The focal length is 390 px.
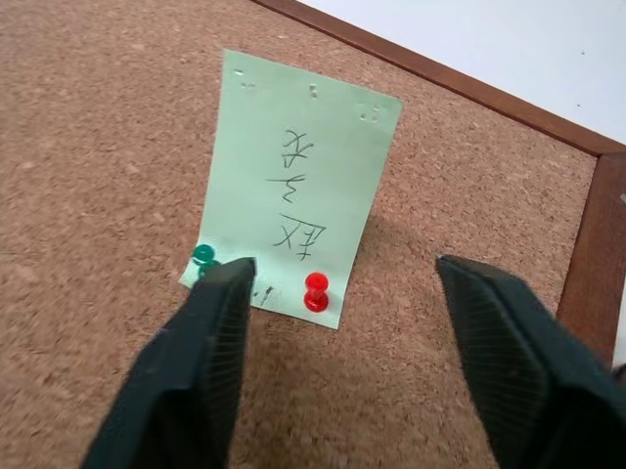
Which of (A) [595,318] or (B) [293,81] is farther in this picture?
(A) [595,318]

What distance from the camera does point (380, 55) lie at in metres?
0.21

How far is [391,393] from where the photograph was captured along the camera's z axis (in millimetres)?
106

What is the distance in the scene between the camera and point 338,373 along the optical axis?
0.11m

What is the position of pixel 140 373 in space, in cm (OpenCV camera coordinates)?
(-2.8, 2.3, 6.3)

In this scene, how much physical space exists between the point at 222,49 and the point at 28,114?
93 mm

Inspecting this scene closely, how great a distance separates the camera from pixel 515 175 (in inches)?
6.55

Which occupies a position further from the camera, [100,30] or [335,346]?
[100,30]

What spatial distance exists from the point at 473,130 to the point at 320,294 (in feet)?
0.39

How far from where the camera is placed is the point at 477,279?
84 millimetres

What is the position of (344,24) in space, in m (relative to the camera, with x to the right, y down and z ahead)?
(0.022, -0.124, 0.226)

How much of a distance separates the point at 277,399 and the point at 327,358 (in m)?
0.02

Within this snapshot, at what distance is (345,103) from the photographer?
10.0 cm

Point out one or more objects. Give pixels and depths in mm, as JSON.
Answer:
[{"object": "green pin", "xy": [203, 256], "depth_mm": 111}, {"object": "red pin", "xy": [315, 291], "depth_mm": 115}, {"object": "corkboard", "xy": [99, 147], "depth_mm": 146}]

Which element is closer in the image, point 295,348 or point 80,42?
point 295,348

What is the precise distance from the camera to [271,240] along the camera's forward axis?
12.2 centimetres

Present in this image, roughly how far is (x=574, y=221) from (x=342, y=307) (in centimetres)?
10.7

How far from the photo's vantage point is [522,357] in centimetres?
6.5
